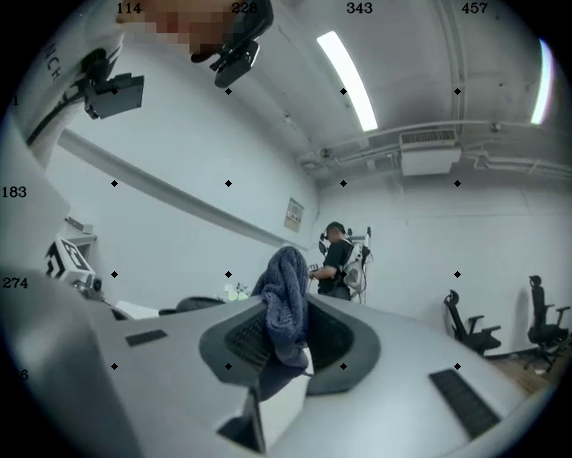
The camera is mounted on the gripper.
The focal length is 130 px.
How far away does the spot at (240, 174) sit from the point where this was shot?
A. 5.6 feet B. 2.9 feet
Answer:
A.
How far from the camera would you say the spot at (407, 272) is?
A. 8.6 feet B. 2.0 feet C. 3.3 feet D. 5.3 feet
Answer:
D.
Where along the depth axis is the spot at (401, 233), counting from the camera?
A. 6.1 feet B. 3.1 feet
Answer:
A.
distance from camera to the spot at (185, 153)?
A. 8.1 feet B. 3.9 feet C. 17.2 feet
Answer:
B.
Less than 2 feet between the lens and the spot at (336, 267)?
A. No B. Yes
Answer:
A.
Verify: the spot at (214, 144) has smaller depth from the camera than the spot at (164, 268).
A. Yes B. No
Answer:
B.
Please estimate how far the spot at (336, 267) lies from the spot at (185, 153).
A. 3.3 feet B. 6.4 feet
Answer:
B.
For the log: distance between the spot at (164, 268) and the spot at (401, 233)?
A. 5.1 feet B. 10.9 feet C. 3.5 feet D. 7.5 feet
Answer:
B.
